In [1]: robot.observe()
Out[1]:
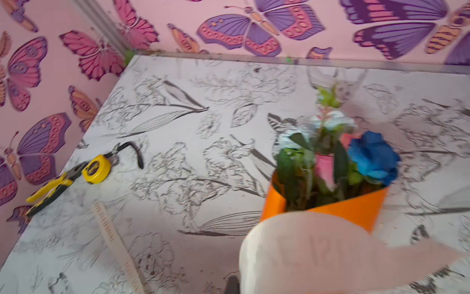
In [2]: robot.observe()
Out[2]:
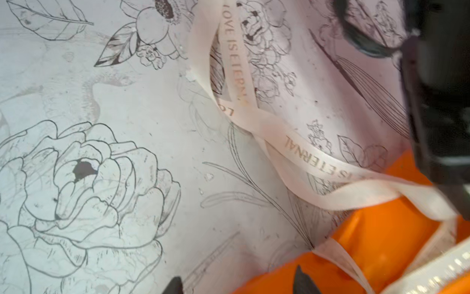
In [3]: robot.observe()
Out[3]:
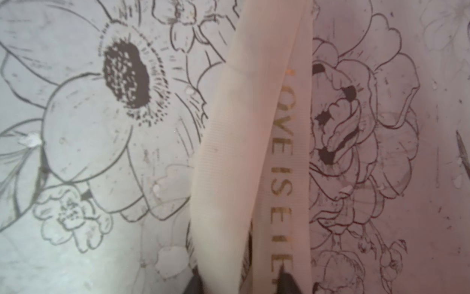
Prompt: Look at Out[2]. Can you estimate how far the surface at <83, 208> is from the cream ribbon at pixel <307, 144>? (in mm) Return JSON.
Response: {"answer_mm": 199}

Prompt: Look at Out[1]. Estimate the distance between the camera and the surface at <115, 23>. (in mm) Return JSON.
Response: {"answer_mm": 728}

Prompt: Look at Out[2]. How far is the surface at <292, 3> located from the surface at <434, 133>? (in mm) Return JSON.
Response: {"answer_mm": 236}

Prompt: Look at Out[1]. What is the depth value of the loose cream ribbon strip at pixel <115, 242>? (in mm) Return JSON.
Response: {"answer_mm": 495}

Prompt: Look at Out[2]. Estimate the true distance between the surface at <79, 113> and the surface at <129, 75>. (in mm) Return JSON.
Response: {"answer_mm": 48}

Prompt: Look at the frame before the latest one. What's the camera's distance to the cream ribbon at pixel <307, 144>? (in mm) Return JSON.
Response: {"answer_mm": 252}

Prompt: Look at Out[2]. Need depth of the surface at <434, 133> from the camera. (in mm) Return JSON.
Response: {"answer_mm": 103}

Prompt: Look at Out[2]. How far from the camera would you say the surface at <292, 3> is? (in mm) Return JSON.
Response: {"answer_mm": 286}

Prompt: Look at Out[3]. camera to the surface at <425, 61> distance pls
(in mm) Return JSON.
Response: {"answer_mm": 122}

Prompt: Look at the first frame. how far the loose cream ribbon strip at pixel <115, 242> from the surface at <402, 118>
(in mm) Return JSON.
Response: {"answer_mm": 552}

